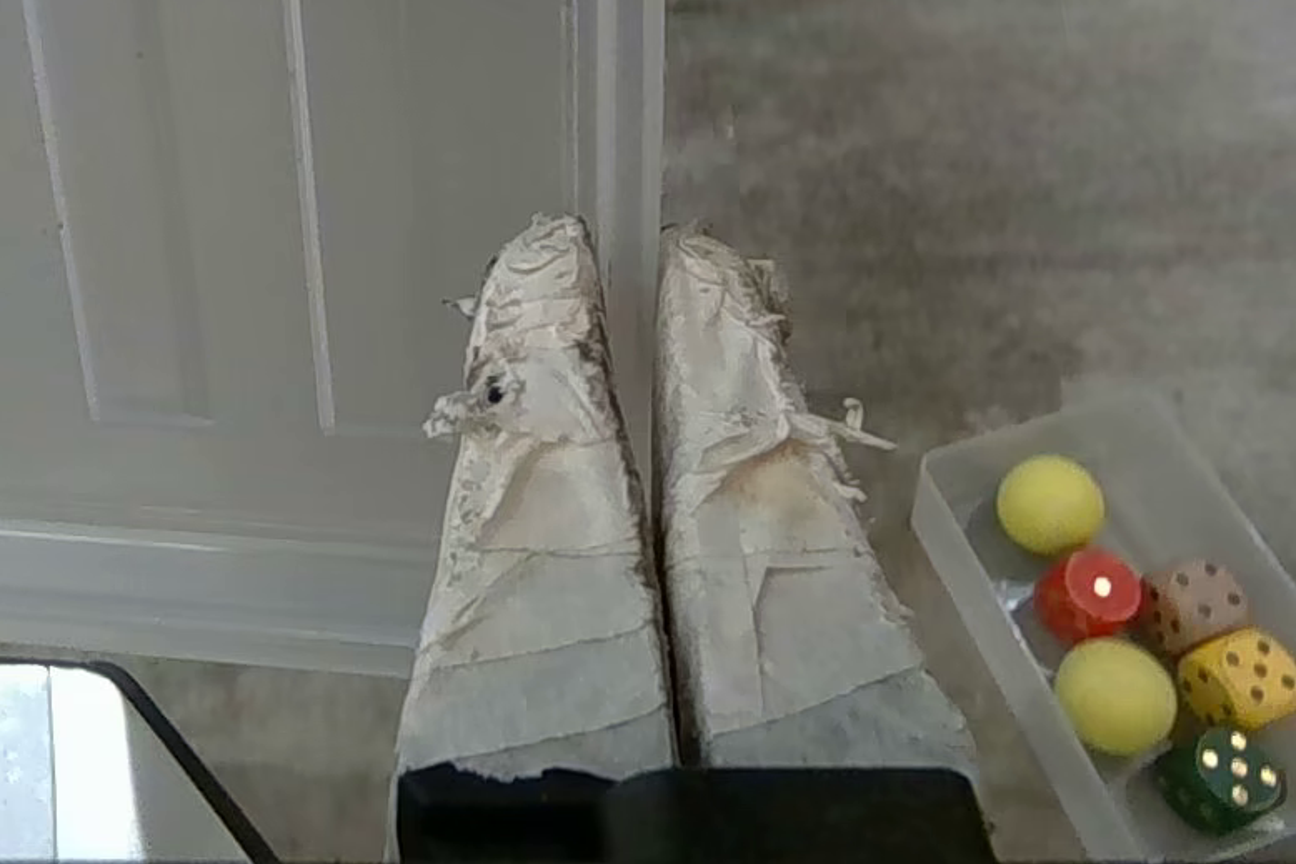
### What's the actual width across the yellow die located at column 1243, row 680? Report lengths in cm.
Approximately 6.7 cm.

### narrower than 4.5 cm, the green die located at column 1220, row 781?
No

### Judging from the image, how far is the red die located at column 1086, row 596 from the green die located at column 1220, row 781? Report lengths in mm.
Estimated: 118 mm.

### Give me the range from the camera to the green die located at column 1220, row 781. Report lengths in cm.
The depth is 60.9 cm.

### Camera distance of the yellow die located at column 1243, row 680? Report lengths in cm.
63.3 cm.

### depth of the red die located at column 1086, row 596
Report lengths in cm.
Maybe 66.6 cm.

